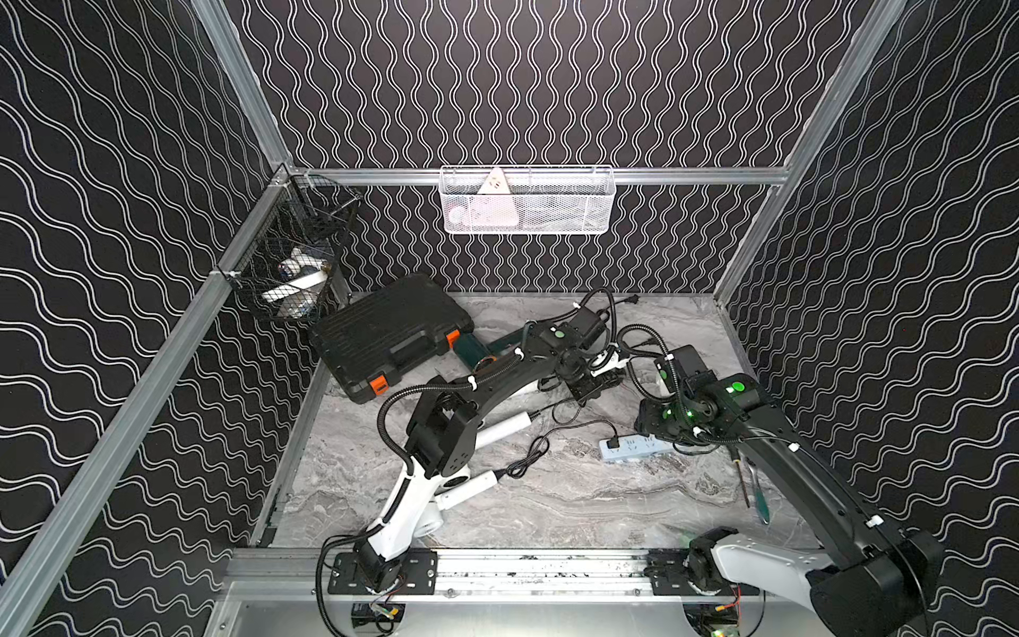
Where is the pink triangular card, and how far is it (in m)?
(494, 201), 0.933 m
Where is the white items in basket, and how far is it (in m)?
(305, 276), 0.779 m
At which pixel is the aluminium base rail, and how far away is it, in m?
(252, 574), 0.761 m
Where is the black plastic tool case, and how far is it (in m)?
(369, 342), 1.029 m
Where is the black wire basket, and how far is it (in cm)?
(284, 269), 85.2 cm
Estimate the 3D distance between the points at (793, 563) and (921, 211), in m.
0.59
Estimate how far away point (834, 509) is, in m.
0.43
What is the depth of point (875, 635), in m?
0.39
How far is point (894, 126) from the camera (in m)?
0.70
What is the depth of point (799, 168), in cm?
91.8
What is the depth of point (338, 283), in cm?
121.3
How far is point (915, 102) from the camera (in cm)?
65.9
